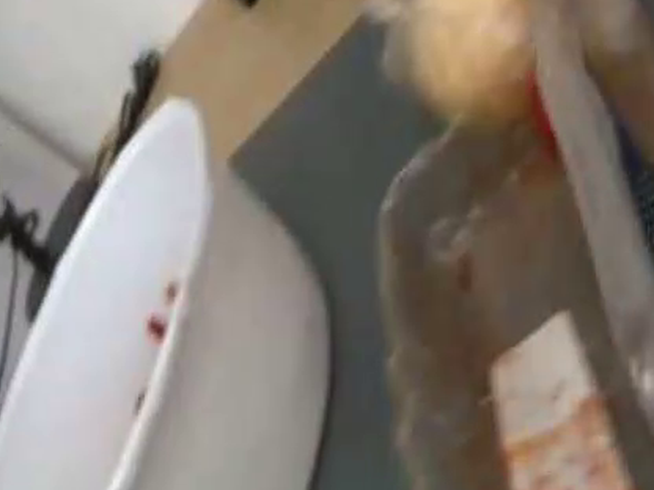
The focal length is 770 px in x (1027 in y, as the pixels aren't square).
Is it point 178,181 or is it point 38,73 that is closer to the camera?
point 178,181

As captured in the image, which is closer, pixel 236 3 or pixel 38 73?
pixel 236 3

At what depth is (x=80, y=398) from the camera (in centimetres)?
47.0

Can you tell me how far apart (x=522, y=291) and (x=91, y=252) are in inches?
11.27

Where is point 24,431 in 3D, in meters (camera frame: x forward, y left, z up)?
(0.454, 0.183, -0.084)

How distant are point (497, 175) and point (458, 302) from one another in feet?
0.14

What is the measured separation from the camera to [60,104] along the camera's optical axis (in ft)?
3.24

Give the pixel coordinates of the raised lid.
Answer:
(582, 135)

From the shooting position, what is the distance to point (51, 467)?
1.484 ft

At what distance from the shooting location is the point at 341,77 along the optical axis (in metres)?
0.47

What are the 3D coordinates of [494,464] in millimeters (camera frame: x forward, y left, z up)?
(257, -53, -52)

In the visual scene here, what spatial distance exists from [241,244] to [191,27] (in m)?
0.54

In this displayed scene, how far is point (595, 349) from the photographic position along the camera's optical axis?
9.83 inches

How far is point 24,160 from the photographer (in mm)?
999

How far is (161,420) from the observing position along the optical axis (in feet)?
0.93

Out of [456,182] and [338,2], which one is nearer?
[456,182]

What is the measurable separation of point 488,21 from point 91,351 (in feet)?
0.96

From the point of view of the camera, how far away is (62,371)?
470 mm
